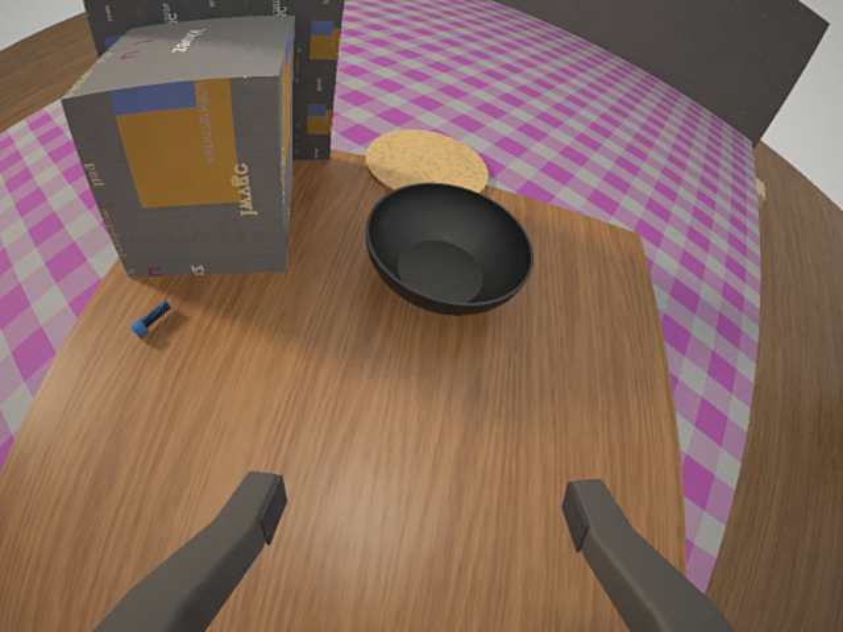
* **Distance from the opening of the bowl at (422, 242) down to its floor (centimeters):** 3
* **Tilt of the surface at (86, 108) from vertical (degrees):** 0
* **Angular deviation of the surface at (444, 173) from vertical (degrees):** 90
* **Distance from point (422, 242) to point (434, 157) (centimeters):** 9
